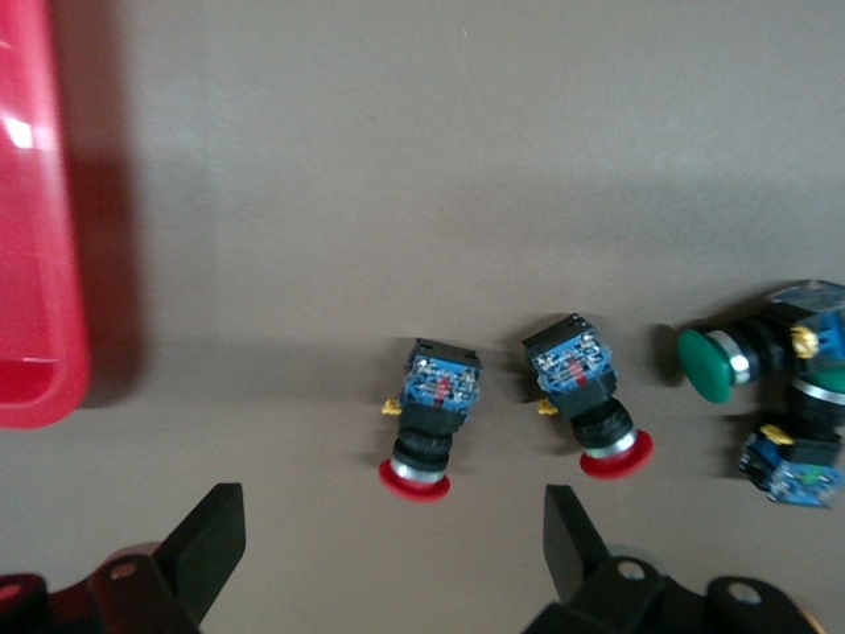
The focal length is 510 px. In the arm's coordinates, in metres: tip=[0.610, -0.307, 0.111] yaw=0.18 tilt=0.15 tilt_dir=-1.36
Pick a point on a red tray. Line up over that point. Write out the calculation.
Red tray: at (36, 369)
Where the gripper would land: (404, 407)
Error right in the image ~ -0.192 m
Error up in the image ~ 0.018 m
Image right, in the arm's axes = (cos(yaw), sin(yaw)) = (cos(0.18), sin(0.18)) = (0.984, 0.179)
Image up, in the arm's axes = (-sin(yaw), cos(yaw)) = (-0.179, 0.984)
Move = error right * image right + error up * image up = -0.192 * (0.984, 0.179) + 0.018 * (-0.179, 0.984) = (-0.192, -0.017) m
New position = tip + move = (0.610, -0.307) + (-0.192, -0.017) = (0.418, -0.324) m
Distance to move = sqrt((-0.192)**2 + (-0.017)**2) = 0.193 m
Lined up before moving (within 0.02 m)? 0.193 >= 0.02, so no
